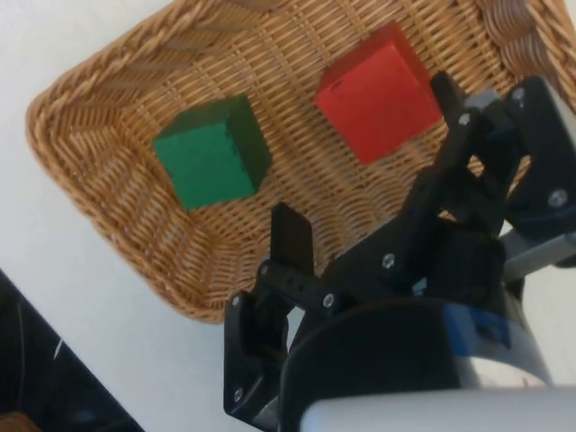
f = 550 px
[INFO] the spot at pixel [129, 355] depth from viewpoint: 530 mm
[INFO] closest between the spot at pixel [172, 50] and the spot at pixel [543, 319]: The spot at pixel [172, 50]
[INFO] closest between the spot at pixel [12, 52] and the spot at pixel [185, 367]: The spot at pixel [12, 52]
